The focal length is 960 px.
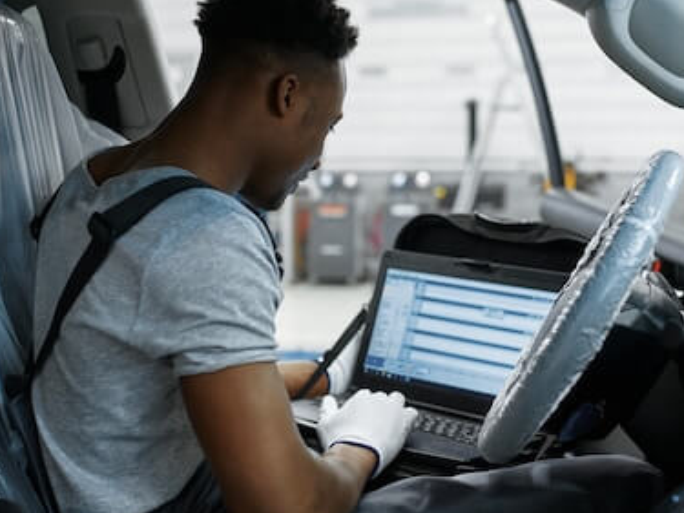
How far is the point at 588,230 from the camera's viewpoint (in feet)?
10.7

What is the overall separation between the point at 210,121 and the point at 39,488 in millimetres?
555

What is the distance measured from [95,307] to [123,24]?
1333 millimetres

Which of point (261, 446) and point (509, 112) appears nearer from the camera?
point (261, 446)

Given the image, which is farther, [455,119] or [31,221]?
[455,119]

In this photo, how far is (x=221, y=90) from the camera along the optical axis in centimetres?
129

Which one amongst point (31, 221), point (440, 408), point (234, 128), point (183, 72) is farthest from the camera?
point (183, 72)

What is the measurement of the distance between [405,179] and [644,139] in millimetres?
2207

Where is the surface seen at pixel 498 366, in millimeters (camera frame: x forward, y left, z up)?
(1916, -315, -220)

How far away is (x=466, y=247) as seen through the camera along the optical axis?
2152mm

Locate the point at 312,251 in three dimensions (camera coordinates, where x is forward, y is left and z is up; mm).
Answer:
(8675, 266, 49)

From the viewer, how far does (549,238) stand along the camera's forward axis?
2000mm

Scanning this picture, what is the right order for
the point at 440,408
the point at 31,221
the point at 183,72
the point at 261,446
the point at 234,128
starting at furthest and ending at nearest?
1. the point at 183,72
2. the point at 440,408
3. the point at 31,221
4. the point at 234,128
5. the point at 261,446

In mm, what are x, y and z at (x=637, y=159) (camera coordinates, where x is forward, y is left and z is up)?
(8793, -2697, 881)

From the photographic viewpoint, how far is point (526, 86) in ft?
15.9

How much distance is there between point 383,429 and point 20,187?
0.70 meters

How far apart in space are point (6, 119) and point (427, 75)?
835 centimetres

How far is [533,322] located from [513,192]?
698cm

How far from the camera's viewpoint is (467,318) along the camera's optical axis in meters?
1.97

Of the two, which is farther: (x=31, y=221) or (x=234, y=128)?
(x=31, y=221)

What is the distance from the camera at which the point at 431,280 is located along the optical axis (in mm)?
2047

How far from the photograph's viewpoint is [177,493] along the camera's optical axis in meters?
1.27

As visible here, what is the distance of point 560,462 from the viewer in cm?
138
